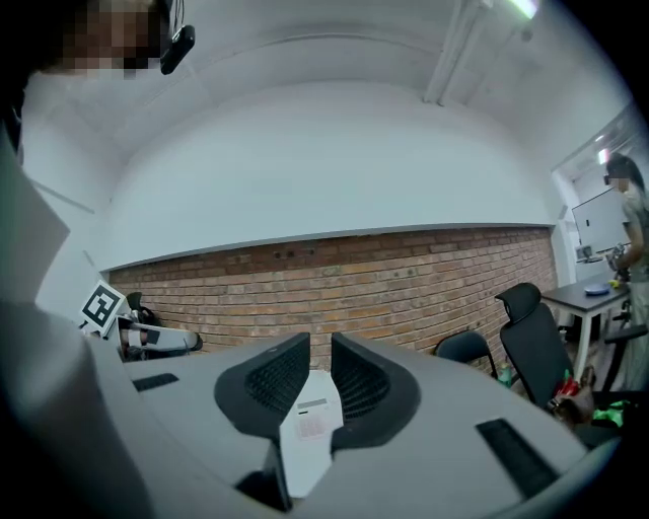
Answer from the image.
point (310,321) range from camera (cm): 76.1
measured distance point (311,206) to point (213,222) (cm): 55.8
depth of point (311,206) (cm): 73.2
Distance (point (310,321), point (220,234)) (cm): 66.5
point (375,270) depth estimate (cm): 80.8
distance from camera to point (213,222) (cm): 73.4
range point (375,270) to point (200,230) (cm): 101.6
